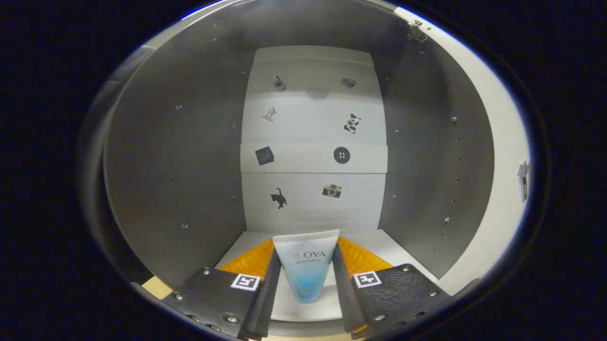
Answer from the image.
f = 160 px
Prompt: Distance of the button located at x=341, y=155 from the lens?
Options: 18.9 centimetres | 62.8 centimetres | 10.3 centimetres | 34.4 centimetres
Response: 34.4 centimetres

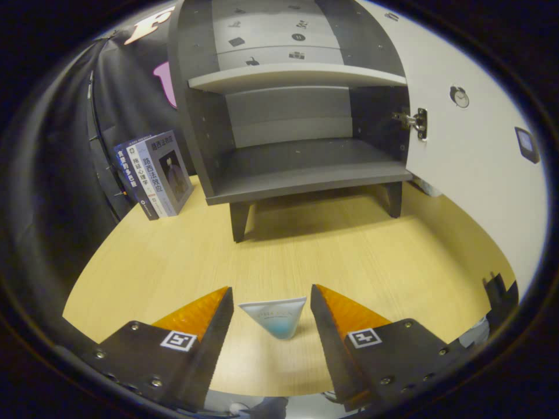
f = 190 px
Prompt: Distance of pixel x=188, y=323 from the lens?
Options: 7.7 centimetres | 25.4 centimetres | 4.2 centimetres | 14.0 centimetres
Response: 7.7 centimetres

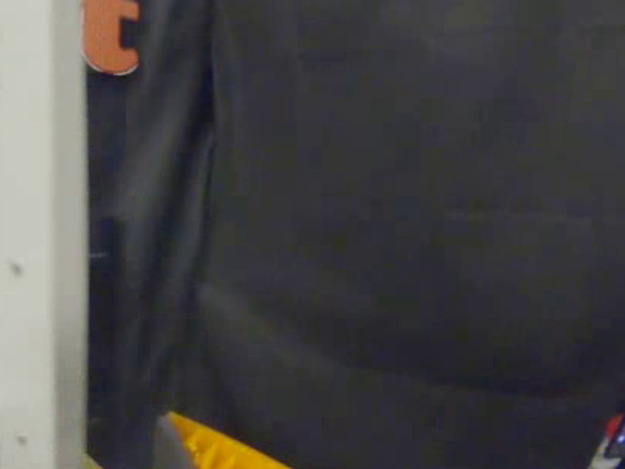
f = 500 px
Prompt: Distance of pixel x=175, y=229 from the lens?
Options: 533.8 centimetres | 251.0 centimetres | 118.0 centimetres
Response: 118.0 centimetres

